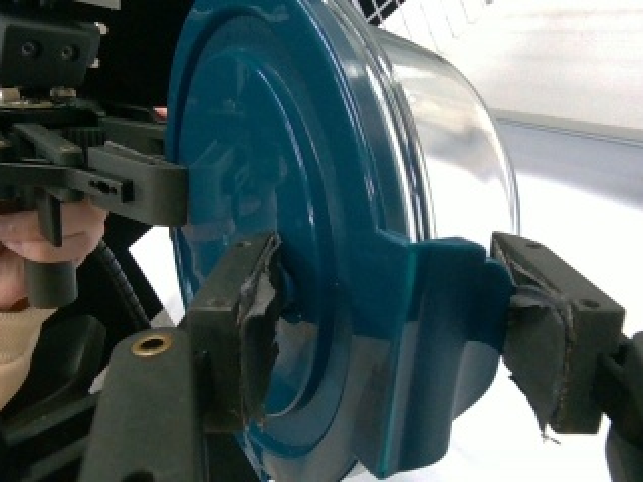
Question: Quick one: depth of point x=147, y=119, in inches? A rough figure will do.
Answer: 9

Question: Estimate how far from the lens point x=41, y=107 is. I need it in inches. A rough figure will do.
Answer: 8

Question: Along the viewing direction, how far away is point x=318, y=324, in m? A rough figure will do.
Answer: 0.09

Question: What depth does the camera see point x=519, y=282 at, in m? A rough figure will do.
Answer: 0.08

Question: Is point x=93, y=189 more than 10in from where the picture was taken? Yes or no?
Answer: no

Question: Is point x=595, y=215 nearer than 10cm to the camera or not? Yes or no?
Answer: no

